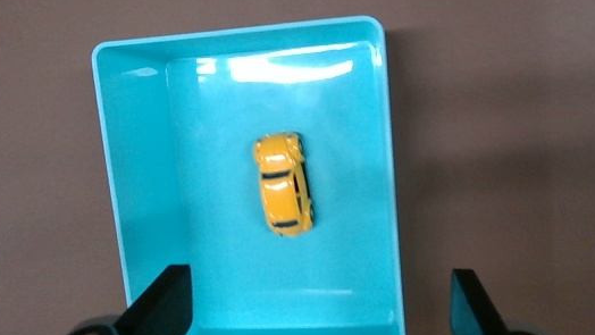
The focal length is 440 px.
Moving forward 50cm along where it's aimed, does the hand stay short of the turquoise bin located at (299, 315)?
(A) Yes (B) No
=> B
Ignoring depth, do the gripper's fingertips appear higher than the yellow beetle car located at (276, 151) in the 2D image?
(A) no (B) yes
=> A
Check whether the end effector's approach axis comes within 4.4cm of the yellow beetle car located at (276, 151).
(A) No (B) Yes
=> A
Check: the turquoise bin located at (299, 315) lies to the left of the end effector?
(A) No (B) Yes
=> B
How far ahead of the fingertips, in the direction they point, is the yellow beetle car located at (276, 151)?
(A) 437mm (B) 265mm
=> B
